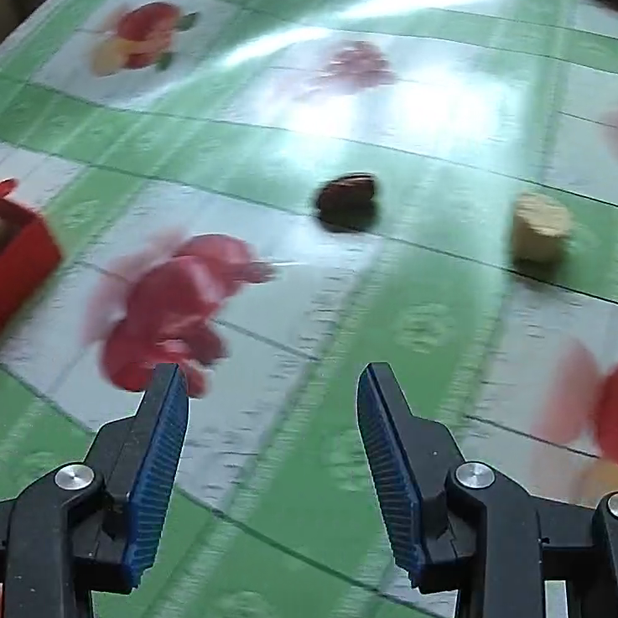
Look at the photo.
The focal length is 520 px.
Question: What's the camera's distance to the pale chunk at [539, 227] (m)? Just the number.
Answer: 0.191

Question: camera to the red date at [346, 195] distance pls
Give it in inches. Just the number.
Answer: 9.4

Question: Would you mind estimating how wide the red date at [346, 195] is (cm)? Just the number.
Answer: 2.8

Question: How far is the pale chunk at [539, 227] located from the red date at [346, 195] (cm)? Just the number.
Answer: 9.0

